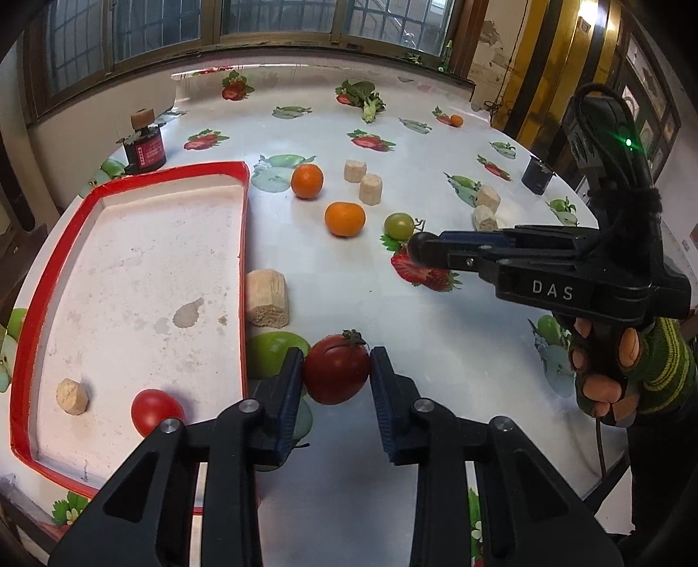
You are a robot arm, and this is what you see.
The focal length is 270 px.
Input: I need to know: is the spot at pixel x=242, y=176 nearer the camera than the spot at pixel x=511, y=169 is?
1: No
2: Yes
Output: 2: Yes
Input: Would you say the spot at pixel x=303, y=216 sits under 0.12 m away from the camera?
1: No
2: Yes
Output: 1: No
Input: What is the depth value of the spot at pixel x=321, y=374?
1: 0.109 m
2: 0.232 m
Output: 1: 0.109 m
